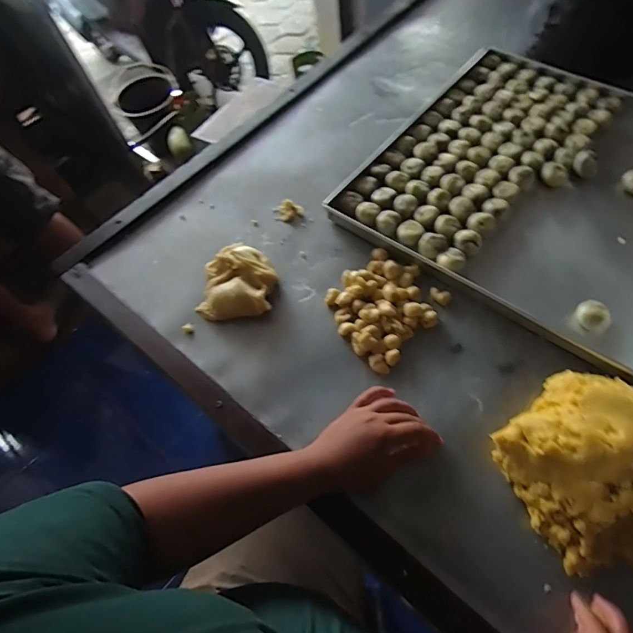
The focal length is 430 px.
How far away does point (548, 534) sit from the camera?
1.393 feet

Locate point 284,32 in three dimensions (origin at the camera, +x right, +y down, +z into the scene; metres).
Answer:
(-0.161, -1.533, 2.532)

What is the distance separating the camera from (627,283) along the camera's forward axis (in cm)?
58.1

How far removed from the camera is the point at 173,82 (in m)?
2.02

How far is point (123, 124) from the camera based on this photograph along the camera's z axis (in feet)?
7.26

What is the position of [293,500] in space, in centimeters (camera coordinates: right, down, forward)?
(-2.4, 20.1, 45.4)

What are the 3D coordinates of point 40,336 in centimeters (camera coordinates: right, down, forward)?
(-95.4, 7.8, 157.4)

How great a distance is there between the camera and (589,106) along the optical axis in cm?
74.8

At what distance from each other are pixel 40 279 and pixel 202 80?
1175 mm

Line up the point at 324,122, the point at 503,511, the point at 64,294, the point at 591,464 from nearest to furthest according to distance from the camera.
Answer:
the point at 591,464
the point at 503,511
the point at 324,122
the point at 64,294

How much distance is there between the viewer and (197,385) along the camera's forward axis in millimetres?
589

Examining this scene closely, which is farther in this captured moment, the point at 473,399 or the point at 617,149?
the point at 617,149

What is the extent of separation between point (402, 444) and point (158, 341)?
0.38 metres

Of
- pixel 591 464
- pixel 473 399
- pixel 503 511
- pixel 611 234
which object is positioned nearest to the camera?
pixel 591 464

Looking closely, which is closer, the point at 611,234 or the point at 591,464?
the point at 591,464

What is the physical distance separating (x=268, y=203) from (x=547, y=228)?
450 mm

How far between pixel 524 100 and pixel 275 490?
2.559ft

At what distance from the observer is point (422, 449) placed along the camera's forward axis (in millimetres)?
493

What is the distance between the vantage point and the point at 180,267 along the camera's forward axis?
2.373 ft

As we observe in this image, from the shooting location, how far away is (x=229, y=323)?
0.65 meters

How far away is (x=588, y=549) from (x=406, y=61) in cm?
93.2

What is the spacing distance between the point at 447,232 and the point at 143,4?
6.002 ft
